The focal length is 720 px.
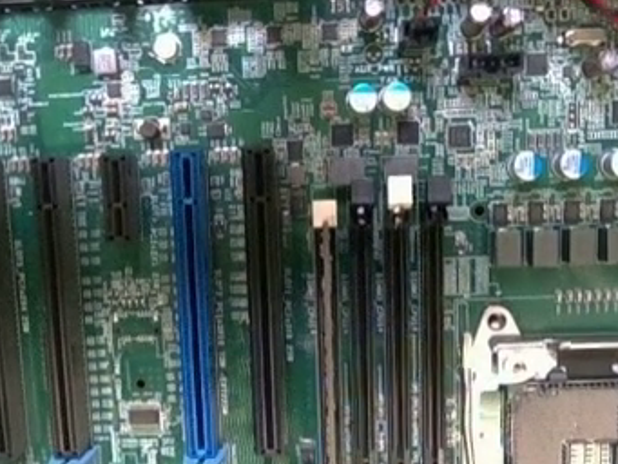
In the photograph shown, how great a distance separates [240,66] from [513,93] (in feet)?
0.257

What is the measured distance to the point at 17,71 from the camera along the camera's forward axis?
0.688 feet

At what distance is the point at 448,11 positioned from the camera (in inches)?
8.14

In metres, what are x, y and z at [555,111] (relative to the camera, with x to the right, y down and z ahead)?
(0.070, -0.034, 0.208)

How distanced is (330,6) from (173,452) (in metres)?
0.140

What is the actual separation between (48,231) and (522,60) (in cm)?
13.9

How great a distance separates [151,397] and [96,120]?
0.278 ft

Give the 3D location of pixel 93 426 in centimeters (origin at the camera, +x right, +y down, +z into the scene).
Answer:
(-6.7, 6.0, 21.4)

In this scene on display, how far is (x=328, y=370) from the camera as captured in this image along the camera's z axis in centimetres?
21.0

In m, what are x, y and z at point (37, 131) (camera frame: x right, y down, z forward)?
(-0.080, -0.030, 0.210)

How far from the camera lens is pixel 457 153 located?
0.209 m

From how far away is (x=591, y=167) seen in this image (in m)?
0.208

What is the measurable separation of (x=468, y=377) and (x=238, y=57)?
0.115 meters

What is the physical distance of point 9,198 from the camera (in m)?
0.211

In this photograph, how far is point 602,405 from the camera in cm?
20.9

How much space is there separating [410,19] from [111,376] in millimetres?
134

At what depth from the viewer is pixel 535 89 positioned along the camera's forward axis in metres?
0.208

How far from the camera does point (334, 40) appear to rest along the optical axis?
0.682 feet
